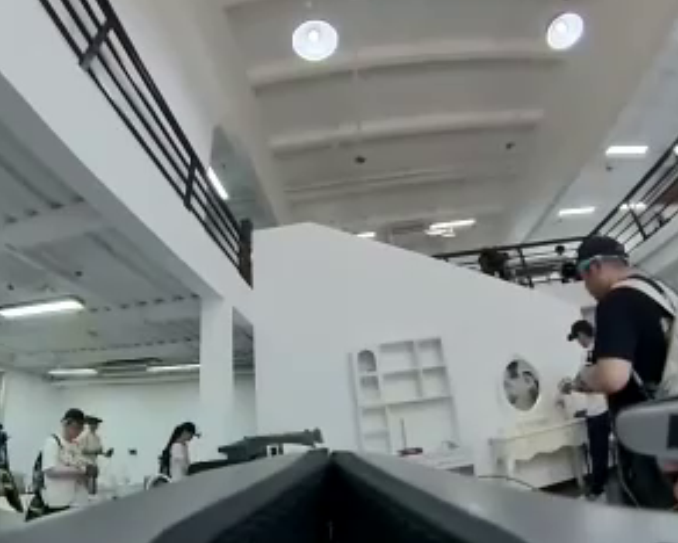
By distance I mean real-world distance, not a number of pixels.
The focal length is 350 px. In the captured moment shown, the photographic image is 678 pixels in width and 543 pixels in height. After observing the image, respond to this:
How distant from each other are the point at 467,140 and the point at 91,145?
7562 millimetres

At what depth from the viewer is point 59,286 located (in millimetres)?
3238

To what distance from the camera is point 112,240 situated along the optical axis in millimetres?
2677

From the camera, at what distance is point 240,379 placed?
21.279 feet

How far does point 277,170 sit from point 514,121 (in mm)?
5326

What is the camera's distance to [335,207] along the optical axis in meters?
9.226

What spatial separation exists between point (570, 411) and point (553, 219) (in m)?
7.348

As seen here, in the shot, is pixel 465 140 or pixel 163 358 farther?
pixel 465 140

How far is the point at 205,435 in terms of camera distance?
286.1cm

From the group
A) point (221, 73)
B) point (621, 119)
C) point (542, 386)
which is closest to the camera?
point (542, 386)

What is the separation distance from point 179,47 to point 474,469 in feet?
19.066

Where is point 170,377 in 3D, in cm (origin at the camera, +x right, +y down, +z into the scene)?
(-338.1, 212.9, 647.5)

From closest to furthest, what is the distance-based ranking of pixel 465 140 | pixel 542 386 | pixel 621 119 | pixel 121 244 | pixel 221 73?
pixel 121 244, pixel 542 386, pixel 221 73, pixel 621 119, pixel 465 140

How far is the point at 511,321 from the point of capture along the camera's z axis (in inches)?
159.43

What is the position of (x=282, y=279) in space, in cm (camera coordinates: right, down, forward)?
(-74.3, 10.6, 453.4)

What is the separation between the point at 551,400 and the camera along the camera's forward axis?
141.87 inches

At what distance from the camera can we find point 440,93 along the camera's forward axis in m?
6.363

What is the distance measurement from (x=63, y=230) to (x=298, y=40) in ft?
11.127

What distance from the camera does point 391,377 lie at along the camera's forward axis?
3829mm

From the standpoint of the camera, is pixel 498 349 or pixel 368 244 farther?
pixel 368 244

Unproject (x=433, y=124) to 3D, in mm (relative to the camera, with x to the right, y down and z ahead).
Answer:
(1951, -3056, 6863)

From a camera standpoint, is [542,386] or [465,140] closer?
[542,386]

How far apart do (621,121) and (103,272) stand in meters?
8.336
